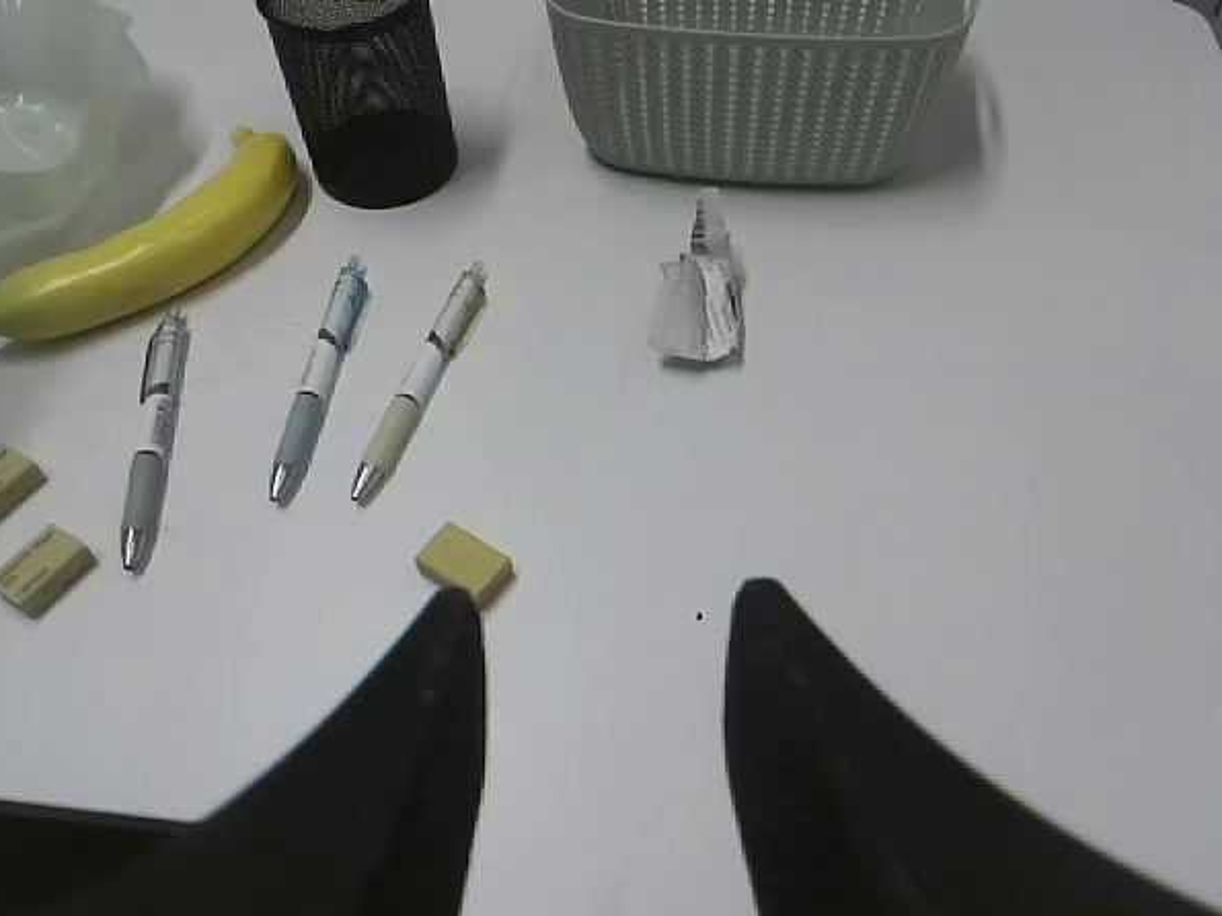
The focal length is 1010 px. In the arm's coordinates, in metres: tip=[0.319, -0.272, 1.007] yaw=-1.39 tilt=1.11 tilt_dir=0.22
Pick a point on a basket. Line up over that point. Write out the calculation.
Basket: pixel (758, 85)
Where the gripper would land: below the image
Gap right in the image ≈ 0.066 m
Gap up in the image ≈ 0.374 m
Image right, in the arm's axes = (cos(yaw), sin(yaw)) = (cos(-1.39), sin(-1.39)) = (0.180, -0.984)
Image up, in the arm's axes = (-sin(yaw), cos(yaw)) = (0.984, 0.180)
Move = gap right · image right + gap up · image up = 0.066 · (0.180, -0.984) + 0.374 · (0.984, 0.180) = (0.380, 0.002) m
New position = tip + move = (0.319, -0.272) + (0.380, 0.002) = (0.699, -0.270) m
Length of the move = √(0.380² + 0.002²) = 0.380 m
Already lined up (within 0.02 m)? 0.380 ≥ 0.02, so no
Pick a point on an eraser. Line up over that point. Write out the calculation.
Eraser: pixel (465, 563)
Where the gripper would land: below the image
Gap right in the image ≈ -0.066 m
Gap up in the image ≈ 0.152 m
Image right, in the arm's axes = (cos(yaw), sin(yaw)) = (cos(-1.39), sin(-1.39)) = (0.180, -0.984)
Image up, in the arm's axes = (-sin(yaw), cos(yaw)) = (0.984, 0.180)
Move = gap right · image right + gap up · image up = -0.066 · (0.180, -0.984) + 0.152 · (0.984, 0.180) = (0.138, 0.092) m
New position = tip + move = (0.319, -0.272) + (0.138, 0.092) = (0.457, -0.180) m
Length of the move = √(0.138² + 0.092²) = 0.166 m
Already lined up (within 0.02 m)? 0.166 ≥ 0.02, so no
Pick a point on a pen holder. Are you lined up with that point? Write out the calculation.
Pen holder: pixel (358, 93)
Where the gripper would land: below the image
Gap right in the image ≈ -0.123 m
Gap up in the image ≈ 0.387 m
Image right, in the arm's axes = (cos(yaw), sin(yaw)) = (cos(-1.39), sin(-1.39)) = (0.180, -0.984)
Image up, in the arm's axes = (-sin(yaw), cos(yaw)) = (0.984, 0.180)
Move = gap right · image right + gap up · image up = -0.123 · (0.180, -0.984) + 0.387 · (0.984, 0.180) = (0.359, 0.191) m
New position = tip + move = (0.319, -0.272) + (0.359, 0.191) = (0.678, -0.081) m
Length of the move = √(0.359² + 0.191²) = 0.407 m
Lined up (within 0.02 m)? 0.407 ≥ 0.02, so no
